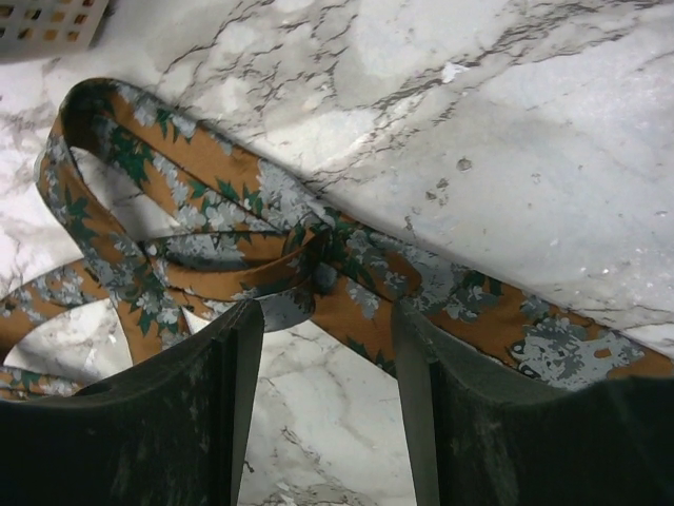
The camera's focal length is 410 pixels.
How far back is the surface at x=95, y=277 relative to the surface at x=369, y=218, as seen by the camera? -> ~7.2 cm
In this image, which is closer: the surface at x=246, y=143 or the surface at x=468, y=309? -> The surface at x=468, y=309
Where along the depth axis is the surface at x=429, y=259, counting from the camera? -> ~17.6 cm
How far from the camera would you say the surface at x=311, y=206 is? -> ~19.2 cm
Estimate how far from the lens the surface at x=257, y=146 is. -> ~21.0 cm
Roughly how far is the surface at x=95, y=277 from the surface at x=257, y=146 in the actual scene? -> ~14.9 cm
